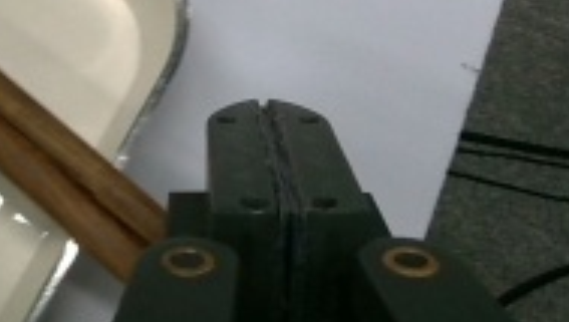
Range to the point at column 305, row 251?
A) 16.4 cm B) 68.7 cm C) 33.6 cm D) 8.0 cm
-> D)
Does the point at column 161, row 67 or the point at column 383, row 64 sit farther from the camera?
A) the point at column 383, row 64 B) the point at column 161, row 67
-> A)
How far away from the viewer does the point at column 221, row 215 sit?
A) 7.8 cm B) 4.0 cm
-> A)
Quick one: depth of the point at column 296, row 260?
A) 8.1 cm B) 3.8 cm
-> A)
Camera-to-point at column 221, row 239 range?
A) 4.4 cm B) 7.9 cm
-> B)
